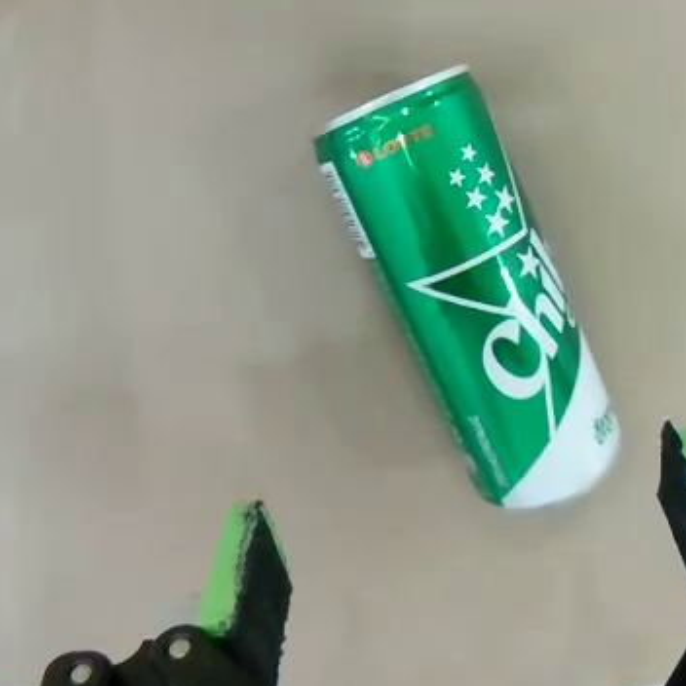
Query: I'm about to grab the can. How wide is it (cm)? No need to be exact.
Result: 5 cm
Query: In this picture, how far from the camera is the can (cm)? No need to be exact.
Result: 19 cm
